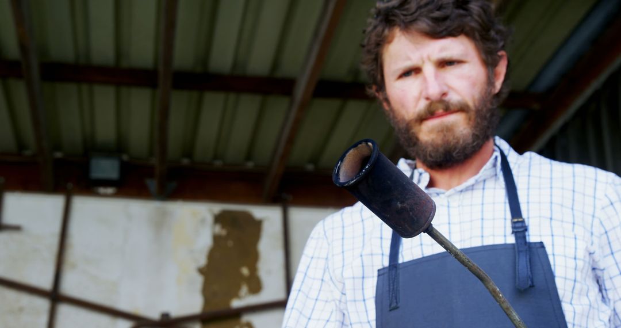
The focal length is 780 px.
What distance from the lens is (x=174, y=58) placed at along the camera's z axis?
4703 mm

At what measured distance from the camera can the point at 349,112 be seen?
5129 mm

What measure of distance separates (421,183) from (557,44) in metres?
3.10

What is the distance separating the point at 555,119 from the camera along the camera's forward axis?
5000 mm

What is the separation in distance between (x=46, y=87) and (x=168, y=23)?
125 centimetres

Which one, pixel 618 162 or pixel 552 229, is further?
pixel 618 162

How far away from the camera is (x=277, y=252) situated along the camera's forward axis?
561 centimetres

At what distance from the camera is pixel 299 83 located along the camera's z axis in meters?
4.64

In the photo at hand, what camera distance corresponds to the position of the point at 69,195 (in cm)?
548

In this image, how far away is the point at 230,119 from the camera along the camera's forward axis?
17.1 feet

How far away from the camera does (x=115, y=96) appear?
16.3 ft

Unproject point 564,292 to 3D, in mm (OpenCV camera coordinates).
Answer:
(512, 258, 1576)

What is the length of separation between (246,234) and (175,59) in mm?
1496

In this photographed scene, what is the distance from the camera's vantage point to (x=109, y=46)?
4.61 metres

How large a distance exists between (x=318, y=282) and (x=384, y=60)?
61 centimetres

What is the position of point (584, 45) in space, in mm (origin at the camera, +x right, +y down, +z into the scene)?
(1643, -712, 4691)

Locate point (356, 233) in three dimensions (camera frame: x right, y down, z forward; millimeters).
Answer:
(113, 172, 1938)

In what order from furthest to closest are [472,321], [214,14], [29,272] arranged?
1. [29,272]
2. [214,14]
3. [472,321]

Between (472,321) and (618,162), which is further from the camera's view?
(618,162)

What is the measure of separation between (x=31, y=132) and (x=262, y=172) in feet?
5.39

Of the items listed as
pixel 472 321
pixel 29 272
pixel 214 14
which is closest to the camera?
pixel 472 321

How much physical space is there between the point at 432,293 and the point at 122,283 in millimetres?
3968

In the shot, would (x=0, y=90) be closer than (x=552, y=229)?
No
